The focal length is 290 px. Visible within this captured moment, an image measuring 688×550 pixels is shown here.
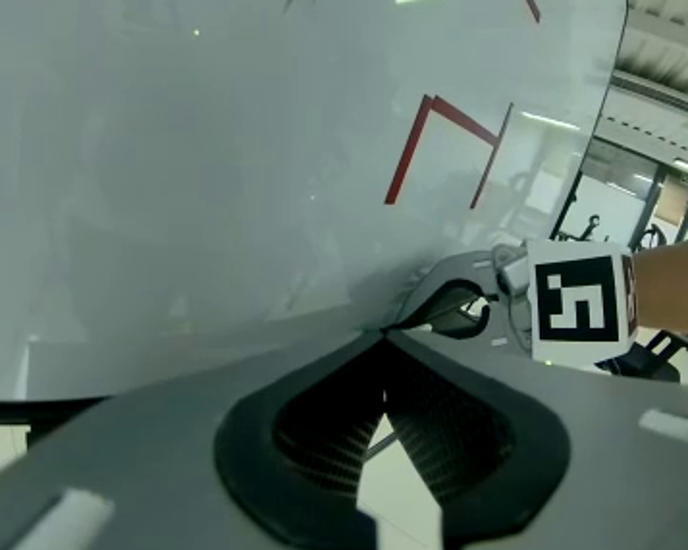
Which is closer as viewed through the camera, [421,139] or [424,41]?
[424,41]

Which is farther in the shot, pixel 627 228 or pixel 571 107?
pixel 627 228

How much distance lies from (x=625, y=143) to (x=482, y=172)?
4.633 meters

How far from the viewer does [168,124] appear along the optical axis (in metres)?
0.095

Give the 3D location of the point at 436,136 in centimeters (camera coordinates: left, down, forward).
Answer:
(-6.8, -10.1, 18.9)

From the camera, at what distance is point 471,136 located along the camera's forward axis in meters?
0.217

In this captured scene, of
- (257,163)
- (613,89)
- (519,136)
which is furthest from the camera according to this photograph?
(613,89)

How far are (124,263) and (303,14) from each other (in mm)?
134

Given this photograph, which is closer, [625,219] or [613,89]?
[613,89]

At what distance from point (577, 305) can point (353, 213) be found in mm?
155

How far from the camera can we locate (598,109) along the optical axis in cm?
52.8

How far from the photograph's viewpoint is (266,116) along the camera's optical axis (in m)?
0.115

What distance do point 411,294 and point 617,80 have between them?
3911mm

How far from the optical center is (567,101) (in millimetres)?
336

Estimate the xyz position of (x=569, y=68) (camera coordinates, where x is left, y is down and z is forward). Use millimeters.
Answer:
(-339, -293, 282)

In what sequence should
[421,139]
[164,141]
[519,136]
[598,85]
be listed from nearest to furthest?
[164,141]
[421,139]
[519,136]
[598,85]

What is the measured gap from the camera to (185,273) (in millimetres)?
139

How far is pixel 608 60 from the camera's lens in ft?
1.354

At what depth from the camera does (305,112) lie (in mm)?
124

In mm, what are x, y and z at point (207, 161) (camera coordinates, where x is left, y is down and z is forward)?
(59, -45, 113)

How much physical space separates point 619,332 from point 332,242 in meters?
0.185

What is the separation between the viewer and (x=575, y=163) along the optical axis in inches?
22.58

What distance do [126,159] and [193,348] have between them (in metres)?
0.113
